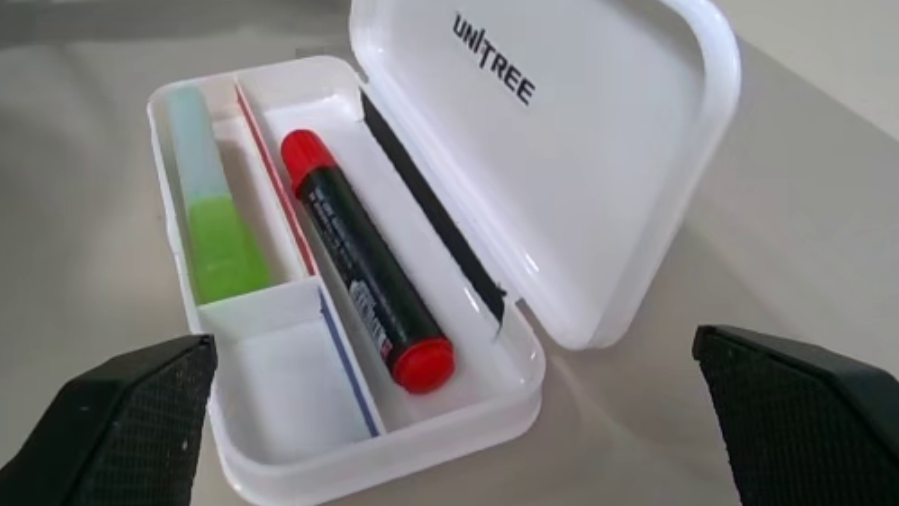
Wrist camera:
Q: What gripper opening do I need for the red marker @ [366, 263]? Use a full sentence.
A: Measured across, the red marker @ [366, 263] comes to 1.5 cm.
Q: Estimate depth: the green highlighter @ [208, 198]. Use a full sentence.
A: Looking through the camera, the green highlighter @ [208, 198] is about 20.6 cm away.
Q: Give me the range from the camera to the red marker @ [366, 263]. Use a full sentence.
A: In this image, the depth of the red marker @ [366, 263] is roughly 19.1 cm.
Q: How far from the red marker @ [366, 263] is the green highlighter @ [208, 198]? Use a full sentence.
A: As the crow flies, the green highlighter @ [208, 198] to the red marker @ [366, 263] is 5.3 cm.
